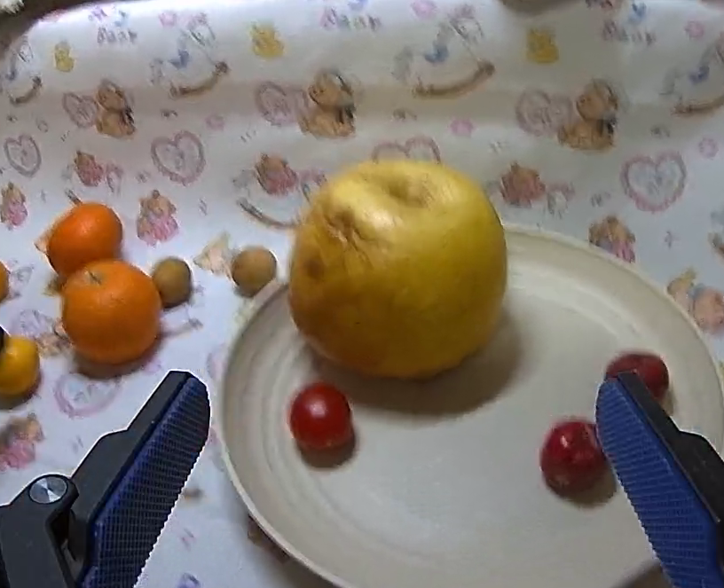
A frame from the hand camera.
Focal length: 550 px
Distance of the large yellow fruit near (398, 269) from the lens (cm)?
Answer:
18.1
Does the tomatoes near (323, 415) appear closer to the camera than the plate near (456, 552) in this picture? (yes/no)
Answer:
No
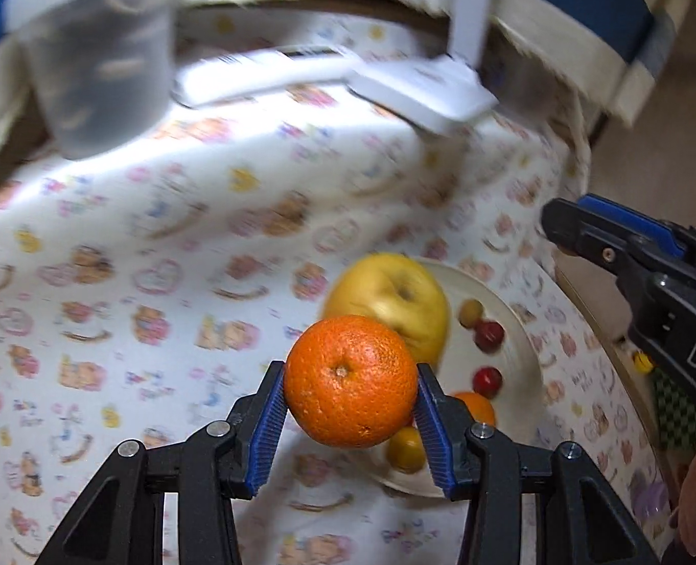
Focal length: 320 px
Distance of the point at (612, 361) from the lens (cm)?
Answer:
30.2
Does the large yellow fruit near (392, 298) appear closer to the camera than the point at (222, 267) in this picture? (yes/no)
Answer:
Yes
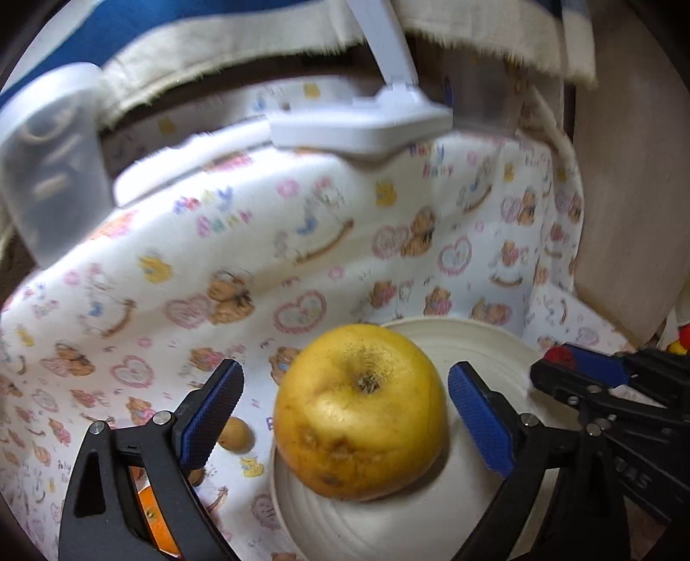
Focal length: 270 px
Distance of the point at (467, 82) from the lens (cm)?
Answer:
15.8
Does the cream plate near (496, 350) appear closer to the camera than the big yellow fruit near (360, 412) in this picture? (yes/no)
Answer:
No
